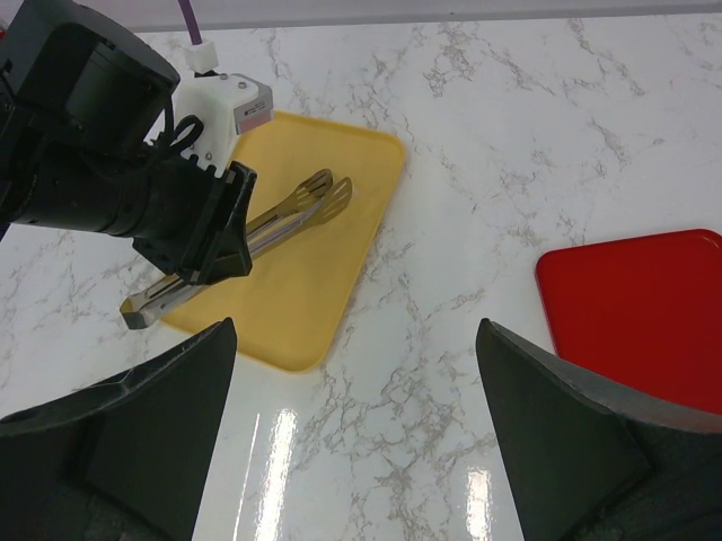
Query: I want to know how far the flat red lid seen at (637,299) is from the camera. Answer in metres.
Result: 0.423 m
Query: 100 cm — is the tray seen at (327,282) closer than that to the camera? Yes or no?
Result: yes
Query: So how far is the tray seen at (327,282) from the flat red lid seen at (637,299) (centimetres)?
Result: 31.2 cm
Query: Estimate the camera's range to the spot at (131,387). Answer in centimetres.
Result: 9.0 cm
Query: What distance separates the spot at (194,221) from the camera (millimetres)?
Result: 315 mm
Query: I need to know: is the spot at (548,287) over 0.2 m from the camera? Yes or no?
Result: yes
